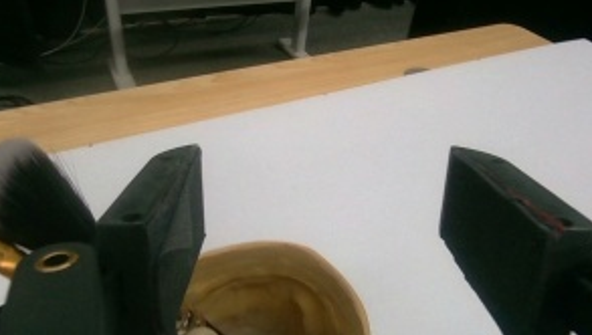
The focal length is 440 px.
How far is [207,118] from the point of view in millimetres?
374

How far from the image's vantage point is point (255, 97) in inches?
16.00

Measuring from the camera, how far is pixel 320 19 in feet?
7.509

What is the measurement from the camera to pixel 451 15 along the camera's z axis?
143.4 cm

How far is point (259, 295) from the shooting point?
18.1 centimetres

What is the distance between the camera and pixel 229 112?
0.385 meters

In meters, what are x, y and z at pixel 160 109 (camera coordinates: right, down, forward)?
(-0.118, -0.050, 0.376)

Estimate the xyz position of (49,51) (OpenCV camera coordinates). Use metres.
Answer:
(-0.907, -0.428, 1.560)

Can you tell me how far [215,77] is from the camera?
42.9 cm

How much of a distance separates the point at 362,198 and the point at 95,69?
5.275 feet

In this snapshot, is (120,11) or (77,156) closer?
(77,156)

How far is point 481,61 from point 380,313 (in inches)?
13.79

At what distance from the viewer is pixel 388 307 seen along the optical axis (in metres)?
0.237

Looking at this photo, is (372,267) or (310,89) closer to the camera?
(372,267)

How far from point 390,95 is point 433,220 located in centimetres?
15.1

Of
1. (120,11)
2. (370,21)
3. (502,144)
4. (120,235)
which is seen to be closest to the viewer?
(120,235)

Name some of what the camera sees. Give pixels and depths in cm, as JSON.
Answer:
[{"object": "fluffy brush", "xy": [25, 190], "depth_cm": 10.1}]

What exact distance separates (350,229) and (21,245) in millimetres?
200
